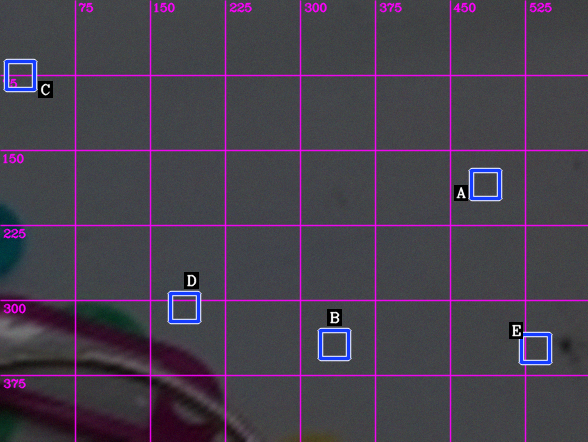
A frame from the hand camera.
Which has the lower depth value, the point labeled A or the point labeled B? The point labeled B
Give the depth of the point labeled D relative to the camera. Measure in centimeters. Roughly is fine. 20 centimeters
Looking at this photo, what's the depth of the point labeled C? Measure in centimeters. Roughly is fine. 23 centimeters
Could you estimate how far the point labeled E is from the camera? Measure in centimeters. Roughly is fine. 21 centimeters
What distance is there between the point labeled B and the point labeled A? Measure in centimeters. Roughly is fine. 7 centimeters
